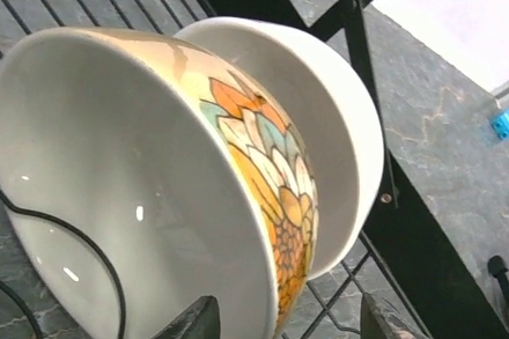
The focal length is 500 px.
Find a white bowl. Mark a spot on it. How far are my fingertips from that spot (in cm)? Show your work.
Where the fingertips would meet: at (288, 308), depth ≈ 14.9 cm
White bowl: at (312, 81), depth ≈ 16.8 cm
Forward = object depth - fingertip depth = 16.8 - 14.9 = 1.9 cm
Right of the fingertips ≈ 0.8 cm
Down from the fingertips ≈ -7.4 cm
Total distance = sqrt(forward^2 + right^2 + down^2) = sqrt(1.9^2 + 0.8^2 + (-7.4)^2) = 7.7 cm
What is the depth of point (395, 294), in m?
0.320
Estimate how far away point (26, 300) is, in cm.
18.7
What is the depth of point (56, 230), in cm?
18.1
